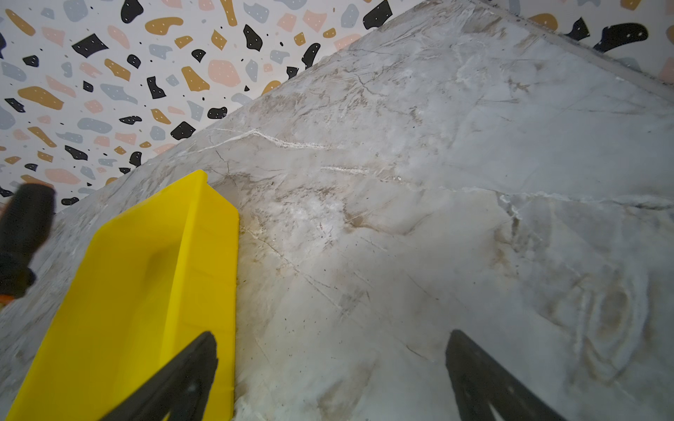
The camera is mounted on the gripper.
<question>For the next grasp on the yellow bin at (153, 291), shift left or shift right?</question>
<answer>left</answer>
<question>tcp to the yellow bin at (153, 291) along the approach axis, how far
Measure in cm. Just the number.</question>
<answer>17.7</answer>
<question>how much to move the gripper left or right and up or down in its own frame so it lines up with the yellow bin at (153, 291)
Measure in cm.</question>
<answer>23.7 left; 15.0 down</answer>
